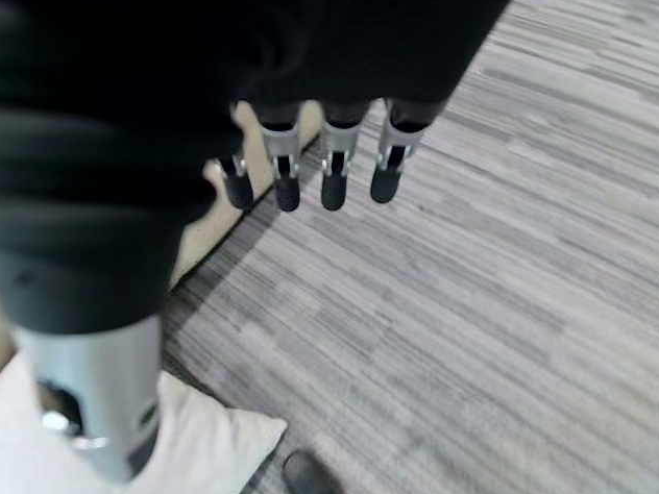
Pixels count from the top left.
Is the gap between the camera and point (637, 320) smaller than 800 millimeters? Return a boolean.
true
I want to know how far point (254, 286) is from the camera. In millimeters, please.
672 millimeters or so.
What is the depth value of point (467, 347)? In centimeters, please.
Somewhere near 57.4 centimeters.
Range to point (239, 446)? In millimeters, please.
It's about 445 millimeters away.
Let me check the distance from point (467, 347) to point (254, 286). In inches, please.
approx 16.4 inches
